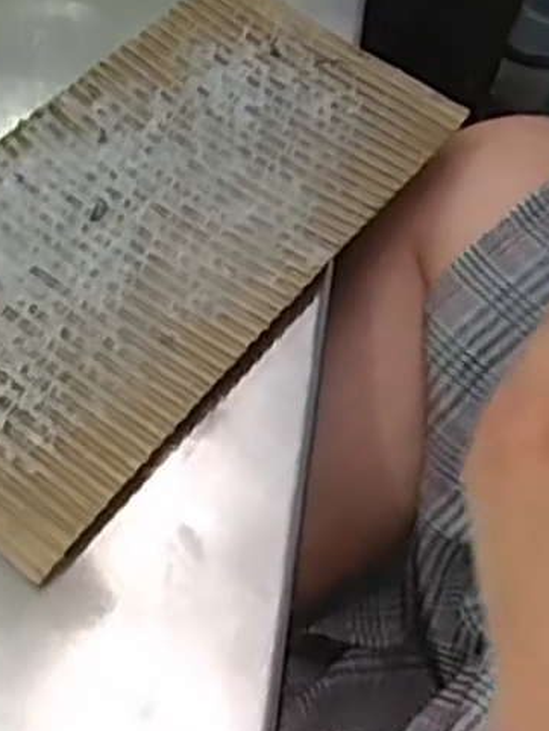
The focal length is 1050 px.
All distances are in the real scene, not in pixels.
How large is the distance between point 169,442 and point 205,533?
0.037 metres

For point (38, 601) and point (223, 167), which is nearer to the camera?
point (38, 601)

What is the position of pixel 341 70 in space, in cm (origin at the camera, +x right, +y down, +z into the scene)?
(3.5, -15.2, 53.3)

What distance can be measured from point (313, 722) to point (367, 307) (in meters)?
0.192

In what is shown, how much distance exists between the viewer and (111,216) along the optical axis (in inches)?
18.59

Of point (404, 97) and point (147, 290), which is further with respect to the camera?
point (404, 97)

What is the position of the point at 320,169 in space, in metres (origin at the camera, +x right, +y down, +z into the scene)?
(0.022, -0.094, 0.501)

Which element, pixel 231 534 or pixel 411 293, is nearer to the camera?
pixel 231 534

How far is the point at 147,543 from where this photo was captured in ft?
1.332

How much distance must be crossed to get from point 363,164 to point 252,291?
97 mm

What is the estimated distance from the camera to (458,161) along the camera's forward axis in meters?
0.518

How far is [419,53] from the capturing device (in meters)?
0.751

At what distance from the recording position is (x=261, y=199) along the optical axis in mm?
486

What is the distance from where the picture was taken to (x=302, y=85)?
0.525m

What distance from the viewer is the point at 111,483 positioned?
40.3cm

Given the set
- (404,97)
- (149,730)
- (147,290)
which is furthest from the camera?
(404,97)

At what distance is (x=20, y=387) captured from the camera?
0.422 meters

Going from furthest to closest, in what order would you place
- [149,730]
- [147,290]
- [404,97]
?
[404,97] → [147,290] → [149,730]

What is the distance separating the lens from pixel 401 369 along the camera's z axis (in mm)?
538

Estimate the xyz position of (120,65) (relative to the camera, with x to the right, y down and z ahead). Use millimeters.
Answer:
(-77, -150, 511)

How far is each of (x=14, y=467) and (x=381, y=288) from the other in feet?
0.687

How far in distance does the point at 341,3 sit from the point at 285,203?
175mm

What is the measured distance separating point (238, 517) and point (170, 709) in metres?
0.070
